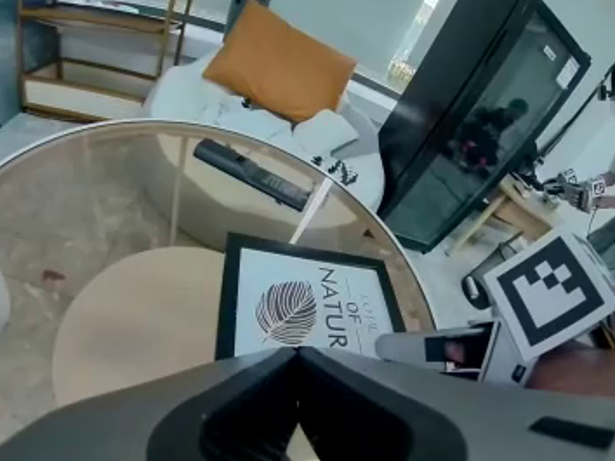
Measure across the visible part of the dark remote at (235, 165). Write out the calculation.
Actual size ≈ 17.3 cm
Endpoints: (197, 144), (304, 202)
Size in pixels = √((304 − 197)² + (202 − 144)²) = 122 px
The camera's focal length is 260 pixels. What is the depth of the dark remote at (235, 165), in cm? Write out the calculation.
Depth = focal length × actual size / size in pixels = 260 × 17.3 / 122 = 36.9 cm
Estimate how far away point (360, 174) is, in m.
0.943
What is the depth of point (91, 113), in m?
0.910
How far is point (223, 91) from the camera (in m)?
0.933
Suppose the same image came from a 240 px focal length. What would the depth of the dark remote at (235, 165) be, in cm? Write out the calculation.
Depth = focal length × actual size / size in pixels = 240 × 17.3 / 122 = 34.0 cm
